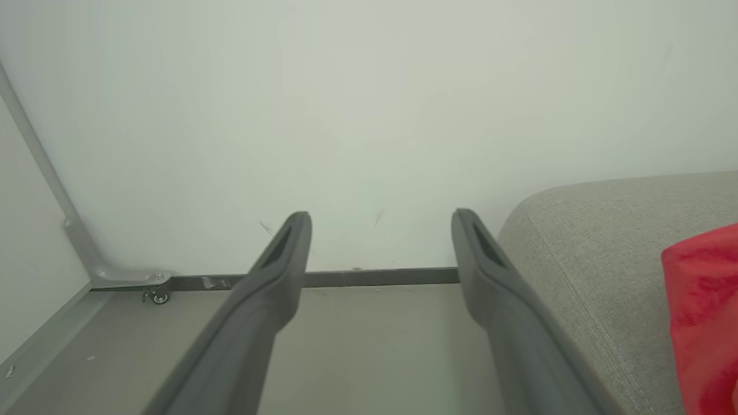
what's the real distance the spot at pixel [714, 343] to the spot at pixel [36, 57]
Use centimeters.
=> Estimated: 109.4 centimeters.
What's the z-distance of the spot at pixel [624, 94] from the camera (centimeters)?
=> Estimated at 61.3 centimeters.
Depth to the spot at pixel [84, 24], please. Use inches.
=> About 26.7 inches.
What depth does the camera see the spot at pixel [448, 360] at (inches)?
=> Somewhere near 26.5 inches.
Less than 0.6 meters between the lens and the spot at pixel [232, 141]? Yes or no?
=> No
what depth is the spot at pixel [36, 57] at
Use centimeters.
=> 71.8 centimeters or so.
